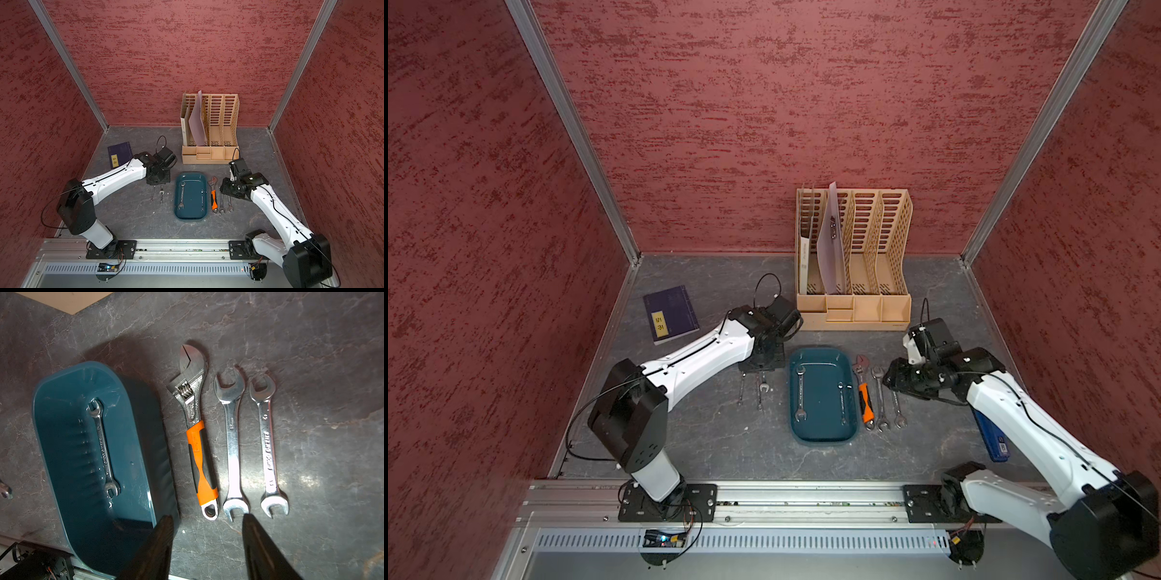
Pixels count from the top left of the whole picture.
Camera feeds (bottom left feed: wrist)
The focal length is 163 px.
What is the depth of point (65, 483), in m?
0.235
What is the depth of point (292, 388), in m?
0.166
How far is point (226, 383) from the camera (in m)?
0.187
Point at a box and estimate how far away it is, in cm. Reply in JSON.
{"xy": [139, 441], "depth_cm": 16.0}
